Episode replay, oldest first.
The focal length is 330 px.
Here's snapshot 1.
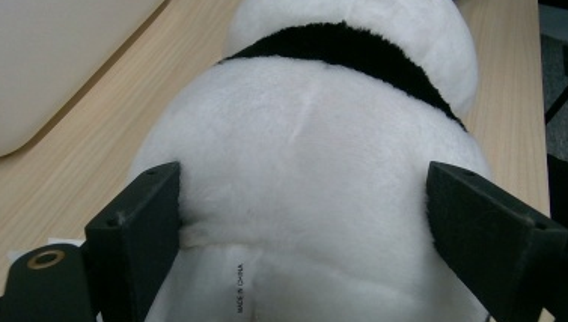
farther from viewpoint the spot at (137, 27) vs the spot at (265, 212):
The spot at (137, 27).
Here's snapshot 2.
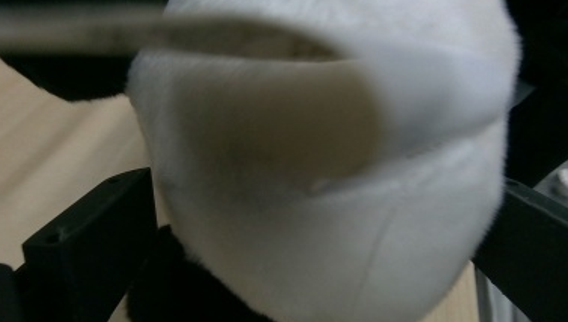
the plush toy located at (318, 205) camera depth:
6.5 centimeters.
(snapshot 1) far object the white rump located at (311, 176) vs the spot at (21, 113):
The spot at (21, 113).
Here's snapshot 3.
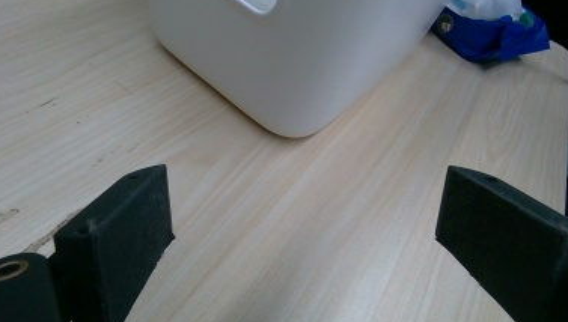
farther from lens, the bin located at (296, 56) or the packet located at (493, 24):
The packet.
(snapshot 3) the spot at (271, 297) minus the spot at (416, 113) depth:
-13.0 centimeters.
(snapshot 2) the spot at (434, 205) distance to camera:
6.5 centimeters.
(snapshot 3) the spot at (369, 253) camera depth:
20.7 centimeters.
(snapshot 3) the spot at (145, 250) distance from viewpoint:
8.2 centimeters.
